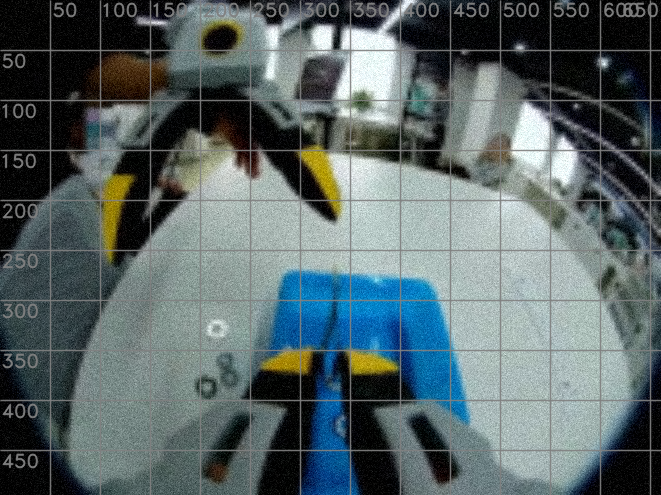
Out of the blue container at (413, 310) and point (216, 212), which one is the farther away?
Point (216, 212).
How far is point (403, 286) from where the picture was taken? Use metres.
Approx. 0.171 meters.
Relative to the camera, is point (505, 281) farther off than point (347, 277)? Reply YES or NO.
YES.
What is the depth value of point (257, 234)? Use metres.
Approx. 0.277 meters.
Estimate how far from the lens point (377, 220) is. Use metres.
Approx. 0.340 meters.
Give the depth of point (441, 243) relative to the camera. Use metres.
Approx. 0.313 meters.
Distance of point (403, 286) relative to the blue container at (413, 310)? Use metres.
Approx. 0.028 meters.
